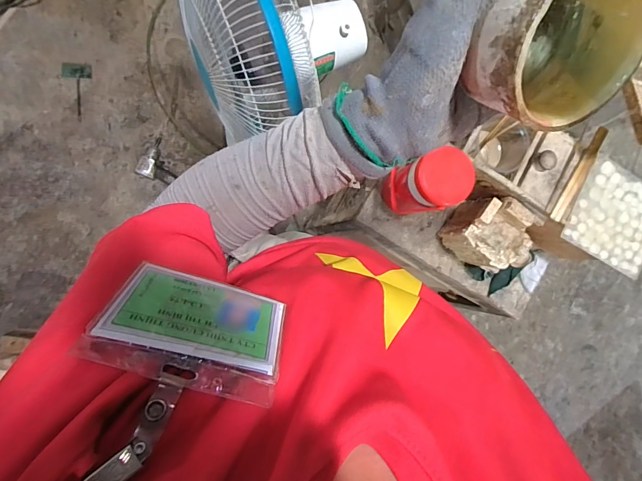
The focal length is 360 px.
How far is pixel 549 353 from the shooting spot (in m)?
1.591

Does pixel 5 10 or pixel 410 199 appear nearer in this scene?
pixel 410 199

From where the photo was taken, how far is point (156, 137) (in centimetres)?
127.6

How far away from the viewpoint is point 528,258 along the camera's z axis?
81.9 cm

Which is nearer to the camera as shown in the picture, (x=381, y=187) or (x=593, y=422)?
(x=381, y=187)

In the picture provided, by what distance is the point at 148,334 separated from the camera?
19.3 cm

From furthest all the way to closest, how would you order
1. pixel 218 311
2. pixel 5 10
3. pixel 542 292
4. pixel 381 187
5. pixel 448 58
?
pixel 542 292 > pixel 5 10 > pixel 381 187 > pixel 218 311 > pixel 448 58

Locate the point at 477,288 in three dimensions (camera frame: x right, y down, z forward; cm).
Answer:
(37.3, 11.5, 87.0)

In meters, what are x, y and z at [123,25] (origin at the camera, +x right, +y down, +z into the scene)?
(-0.674, -0.736, 1.247)

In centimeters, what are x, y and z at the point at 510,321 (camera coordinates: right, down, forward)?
(81.0, 34.7, 156.2)

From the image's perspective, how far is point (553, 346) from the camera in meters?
1.595

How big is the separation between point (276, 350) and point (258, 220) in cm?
11.2

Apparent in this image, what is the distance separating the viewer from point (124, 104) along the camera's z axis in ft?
4.176

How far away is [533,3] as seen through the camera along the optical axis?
0.156 meters

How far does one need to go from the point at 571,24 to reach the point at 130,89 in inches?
54.74

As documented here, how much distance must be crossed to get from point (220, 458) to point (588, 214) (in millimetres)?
823

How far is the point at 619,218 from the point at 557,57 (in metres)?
0.692

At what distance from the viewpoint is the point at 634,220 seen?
0.741m

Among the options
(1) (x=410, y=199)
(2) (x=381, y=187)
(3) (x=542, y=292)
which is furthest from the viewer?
(3) (x=542, y=292)

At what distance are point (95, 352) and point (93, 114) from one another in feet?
4.491

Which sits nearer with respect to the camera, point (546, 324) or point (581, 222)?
point (581, 222)

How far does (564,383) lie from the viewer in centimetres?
160.9

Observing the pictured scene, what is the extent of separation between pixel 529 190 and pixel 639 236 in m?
0.262
